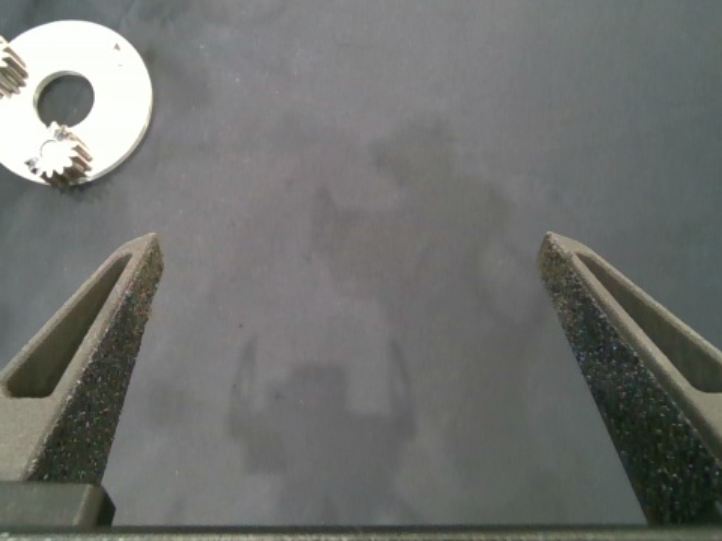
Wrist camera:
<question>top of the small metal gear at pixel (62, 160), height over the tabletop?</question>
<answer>1.1 in.</answer>
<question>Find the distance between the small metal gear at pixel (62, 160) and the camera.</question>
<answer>13.9 in.</answer>
